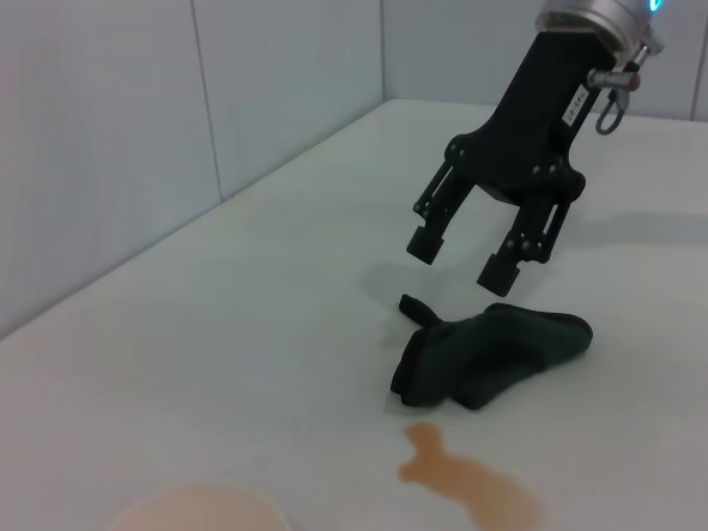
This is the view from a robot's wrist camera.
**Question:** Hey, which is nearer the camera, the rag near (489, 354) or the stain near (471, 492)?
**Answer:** stain

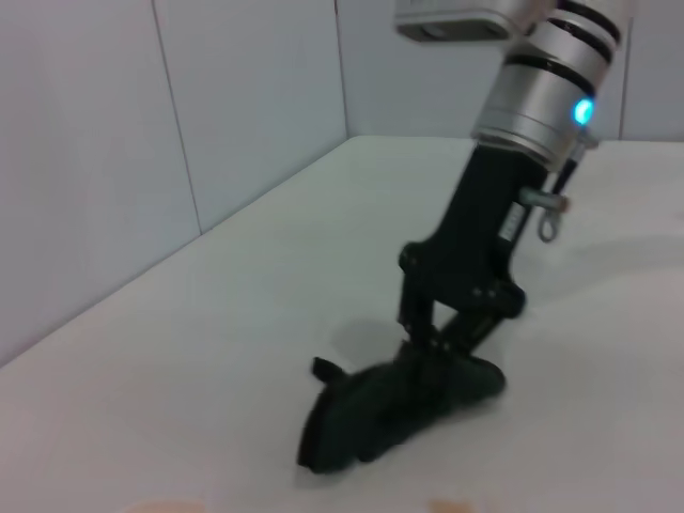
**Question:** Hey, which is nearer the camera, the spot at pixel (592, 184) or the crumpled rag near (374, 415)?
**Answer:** crumpled rag near (374, 415)

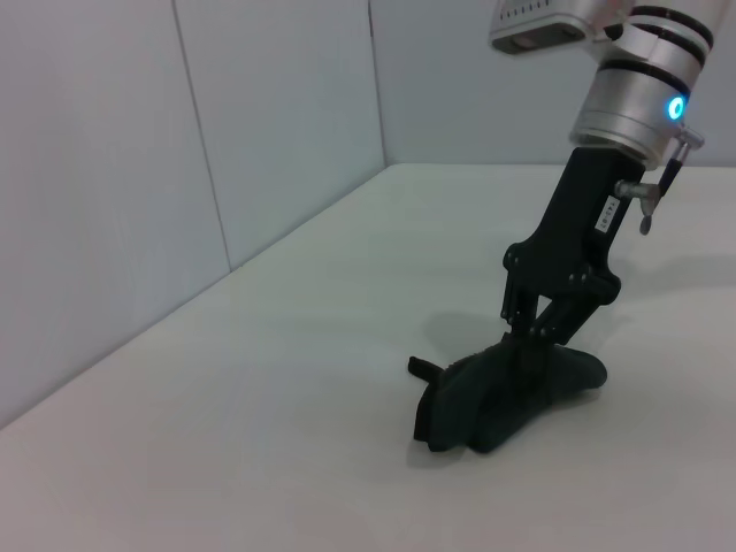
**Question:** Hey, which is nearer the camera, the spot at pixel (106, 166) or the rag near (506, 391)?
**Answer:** rag near (506, 391)

